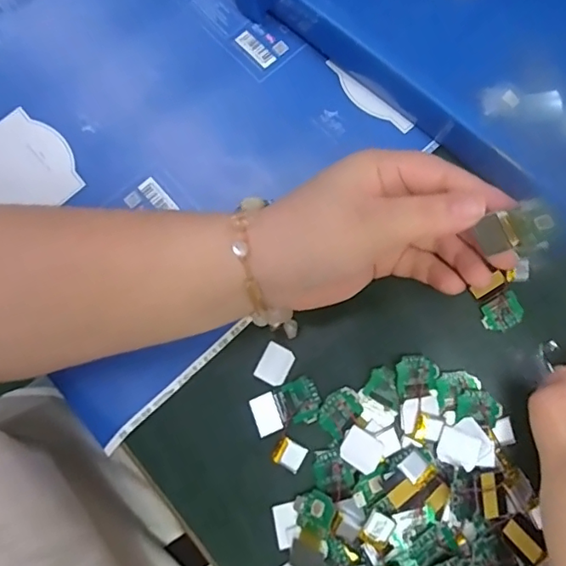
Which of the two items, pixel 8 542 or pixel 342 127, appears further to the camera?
pixel 342 127

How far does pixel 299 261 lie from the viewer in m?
0.256

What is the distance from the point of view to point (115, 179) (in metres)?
0.359

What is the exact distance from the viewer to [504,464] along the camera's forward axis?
11.53 inches

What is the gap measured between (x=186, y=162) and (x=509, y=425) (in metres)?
0.257

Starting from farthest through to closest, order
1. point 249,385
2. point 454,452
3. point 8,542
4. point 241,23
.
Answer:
1. point 241,23
2. point 249,385
3. point 454,452
4. point 8,542

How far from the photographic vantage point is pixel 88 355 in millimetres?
312

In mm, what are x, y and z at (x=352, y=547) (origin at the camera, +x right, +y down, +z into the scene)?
(40, 141, 304)

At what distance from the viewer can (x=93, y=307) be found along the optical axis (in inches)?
11.06

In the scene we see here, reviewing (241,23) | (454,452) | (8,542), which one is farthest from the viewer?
(241,23)

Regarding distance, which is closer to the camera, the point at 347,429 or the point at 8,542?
the point at 8,542

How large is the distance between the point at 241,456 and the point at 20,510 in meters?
0.107

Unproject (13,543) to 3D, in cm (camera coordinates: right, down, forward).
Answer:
(-10.2, 10.0, 24.3)

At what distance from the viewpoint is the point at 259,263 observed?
26.3cm

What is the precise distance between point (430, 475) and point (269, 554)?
99 millimetres

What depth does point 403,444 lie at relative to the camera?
0.994ft

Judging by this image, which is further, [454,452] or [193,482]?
[193,482]

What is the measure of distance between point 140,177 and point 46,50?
12.5 centimetres

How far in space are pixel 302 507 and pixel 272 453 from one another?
0.108 feet

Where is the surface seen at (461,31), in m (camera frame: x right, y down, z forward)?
(0.119, -0.167, 0.323)

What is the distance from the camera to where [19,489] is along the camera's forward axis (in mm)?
273

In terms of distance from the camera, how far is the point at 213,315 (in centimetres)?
29.0

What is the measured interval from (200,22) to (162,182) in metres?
0.120
